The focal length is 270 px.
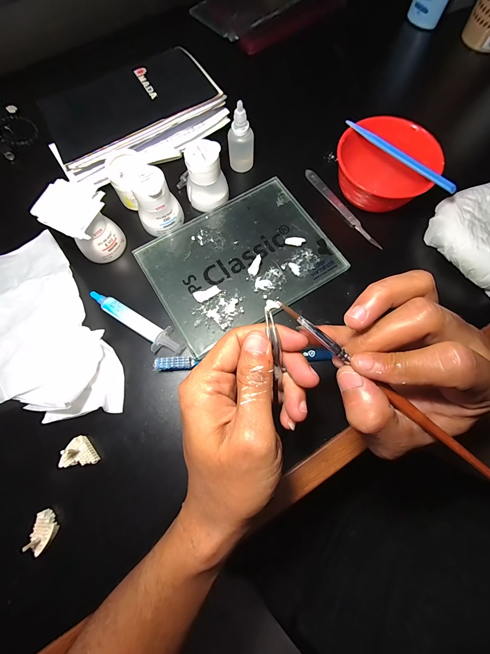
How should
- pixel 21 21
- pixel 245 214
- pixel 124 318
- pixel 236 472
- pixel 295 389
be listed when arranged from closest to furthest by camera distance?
1. pixel 236 472
2. pixel 295 389
3. pixel 124 318
4. pixel 245 214
5. pixel 21 21

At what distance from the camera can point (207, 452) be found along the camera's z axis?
0.15 metres

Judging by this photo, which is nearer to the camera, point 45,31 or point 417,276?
point 417,276

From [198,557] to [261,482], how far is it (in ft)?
0.20

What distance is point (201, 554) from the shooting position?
0.505ft

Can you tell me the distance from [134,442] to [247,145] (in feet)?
1.19

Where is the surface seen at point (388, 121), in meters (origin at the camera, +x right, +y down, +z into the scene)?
(0.163, -0.233, 0.311)

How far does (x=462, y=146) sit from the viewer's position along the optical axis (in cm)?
50.3

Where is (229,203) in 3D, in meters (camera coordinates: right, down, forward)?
(-0.019, -0.153, 0.338)

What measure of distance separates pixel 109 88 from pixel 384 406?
484mm

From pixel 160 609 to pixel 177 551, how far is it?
3.4 cm

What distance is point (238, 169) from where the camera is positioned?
1.176ft

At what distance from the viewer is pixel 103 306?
28.7 centimetres

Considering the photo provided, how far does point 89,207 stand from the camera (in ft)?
0.87

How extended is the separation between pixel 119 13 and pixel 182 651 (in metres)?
1.43

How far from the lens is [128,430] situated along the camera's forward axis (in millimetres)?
269

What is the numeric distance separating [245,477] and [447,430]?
0.386 feet

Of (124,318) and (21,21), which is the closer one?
(124,318)

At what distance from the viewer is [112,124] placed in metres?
0.34

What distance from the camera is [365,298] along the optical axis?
15.1 cm

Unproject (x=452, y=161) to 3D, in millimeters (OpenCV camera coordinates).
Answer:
(400, -320, 528)

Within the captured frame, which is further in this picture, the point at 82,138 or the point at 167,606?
the point at 82,138

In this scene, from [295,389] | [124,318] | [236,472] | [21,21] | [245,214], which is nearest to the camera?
[236,472]
